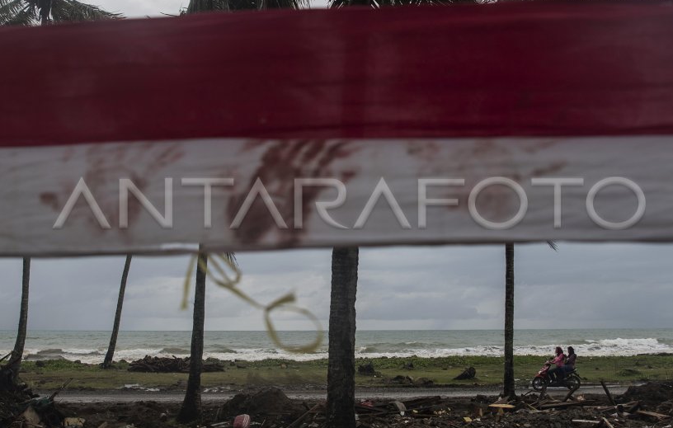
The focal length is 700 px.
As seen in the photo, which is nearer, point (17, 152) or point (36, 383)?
point (17, 152)

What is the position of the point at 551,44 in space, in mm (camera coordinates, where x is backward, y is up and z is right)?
(-1769, 433, 548)

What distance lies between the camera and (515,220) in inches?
64.5

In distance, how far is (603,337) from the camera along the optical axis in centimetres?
7608

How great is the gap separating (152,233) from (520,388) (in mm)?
21246

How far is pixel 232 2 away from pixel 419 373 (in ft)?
65.3

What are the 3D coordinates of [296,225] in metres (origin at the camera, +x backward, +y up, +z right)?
(-1.65, -0.03, -0.09)

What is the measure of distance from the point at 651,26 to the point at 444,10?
0.52 meters

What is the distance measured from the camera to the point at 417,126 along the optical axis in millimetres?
1738

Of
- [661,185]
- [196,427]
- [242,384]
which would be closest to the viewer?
[661,185]

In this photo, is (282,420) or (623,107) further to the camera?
(282,420)

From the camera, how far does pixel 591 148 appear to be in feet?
5.60

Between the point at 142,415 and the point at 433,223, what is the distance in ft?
42.1

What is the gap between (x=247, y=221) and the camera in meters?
1.67

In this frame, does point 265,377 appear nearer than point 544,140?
No

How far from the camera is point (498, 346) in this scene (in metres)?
61.7

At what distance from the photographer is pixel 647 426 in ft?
38.2

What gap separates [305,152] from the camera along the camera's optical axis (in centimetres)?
173

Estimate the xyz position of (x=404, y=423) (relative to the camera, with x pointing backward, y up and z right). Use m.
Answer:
(-12.12, -3.61, 1.18)

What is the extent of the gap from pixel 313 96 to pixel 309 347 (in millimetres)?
638

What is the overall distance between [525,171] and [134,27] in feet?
3.64

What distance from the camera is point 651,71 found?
173 cm

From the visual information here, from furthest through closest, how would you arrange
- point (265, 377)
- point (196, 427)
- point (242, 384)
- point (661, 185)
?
point (265, 377)
point (242, 384)
point (196, 427)
point (661, 185)
